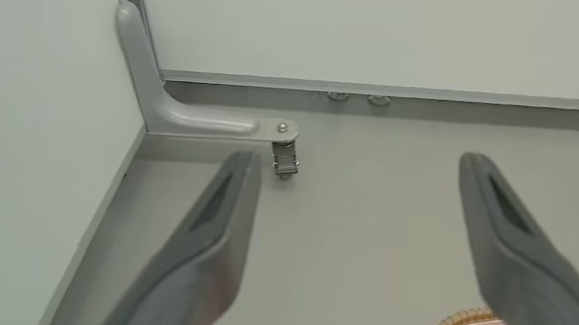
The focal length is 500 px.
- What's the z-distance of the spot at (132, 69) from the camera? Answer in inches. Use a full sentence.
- The distance from the camera to the spot at (132, 69) is 27.6 in.
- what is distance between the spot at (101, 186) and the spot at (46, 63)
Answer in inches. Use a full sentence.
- The real-world distance between the spot at (101, 186) and the spot at (46, 63) is approximately 7.2 in.
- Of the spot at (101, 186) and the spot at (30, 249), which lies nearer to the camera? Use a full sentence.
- Between the spot at (30, 249) and the spot at (101, 186), the nearer to the camera turns out to be the spot at (30, 249).
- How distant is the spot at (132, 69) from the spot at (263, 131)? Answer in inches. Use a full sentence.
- The 3D distance between the spot at (263, 131) and the spot at (132, 69) comes to 8.0 in.
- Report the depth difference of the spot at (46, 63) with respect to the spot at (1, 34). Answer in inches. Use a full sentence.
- How much farther the spot at (46, 63) is than the spot at (1, 34) from the camera: 2.7 in.
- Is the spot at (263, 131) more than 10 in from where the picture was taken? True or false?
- True
